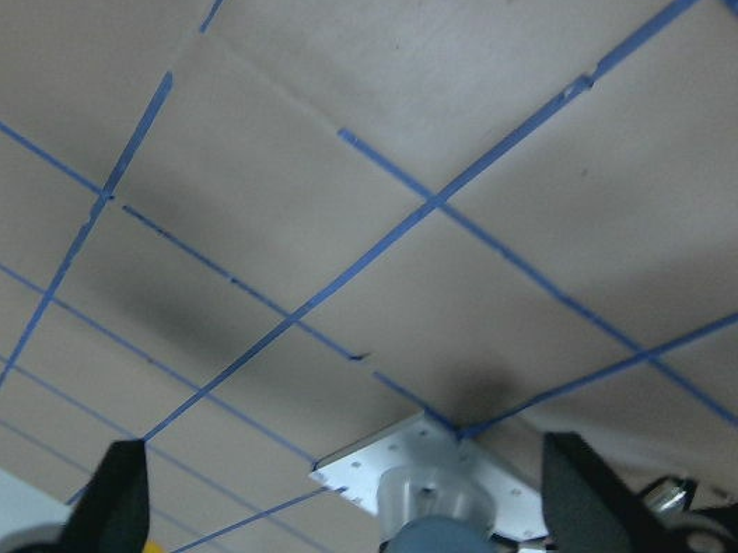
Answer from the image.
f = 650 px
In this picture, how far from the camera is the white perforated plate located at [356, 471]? 86.5 centimeters
